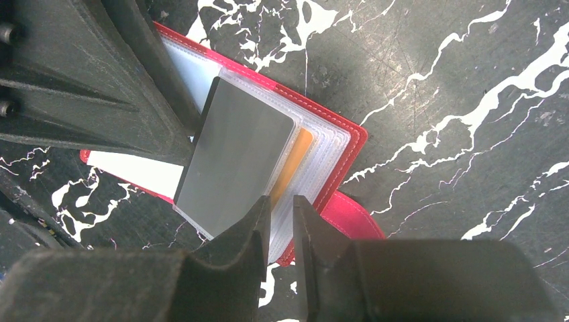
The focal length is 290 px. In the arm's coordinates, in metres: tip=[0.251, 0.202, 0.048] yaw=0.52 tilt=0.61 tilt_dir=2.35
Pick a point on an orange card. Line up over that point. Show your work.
Orange card: pixel (292, 168)
Spot straight below the gripper: (281, 201)
Error right in the image ≈ 0.005 m
Error up in the image ≈ 0.019 m
Image right, in the arm's axes = (cos(yaw), sin(yaw)) = (cos(0.52), sin(0.52)) = (0.868, 0.497)
Image up, in the arm's axes = (-sin(yaw), cos(yaw)) = (-0.497, 0.868)
Move = error right × image right + error up × image up = 0.005 × (0.868, 0.497) + 0.019 × (-0.497, 0.868) = (-0.005, 0.019) m
Target = tip + move = (0.251, 0.202) + (-0.005, 0.019) = (0.246, 0.221) m
Distance to move = √((-0.005)² + 0.019²) = 0.01965 m
Already lined up (within 0.02 m)? 0.01965 < 0.02, so yes
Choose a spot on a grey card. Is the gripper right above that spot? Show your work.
Grey card: pixel (235, 154)
Spot straight below the gripper: (281, 201)
Error right in the image ≈ -0.023 m
Error up in the image ≈ 0.025 m
Image right, in the arm's axes = (cos(yaw), sin(yaw)) = (cos(0.52), sin(0.52)) = (0.868, 0.497)
Image up, in the arm's axes = (-sin(yaw), cos(yaw)) = (-0.497, 0.868)
Move = error right × image right + error up × image up = -0.023 × (0.868, 0.497) + 0.025 × (-0.497, 0.868) = (-0.032, 0.010) m
Target = tip + move = (0.251, 0.202) + (-0.032, 0.010) = (0.219, 0.212) m
Distance to move = √((-0.032)² + 0.010²) = 0.034 m
Lined up (within 0.02 m)? 0.034 ≥ 0.02, so no
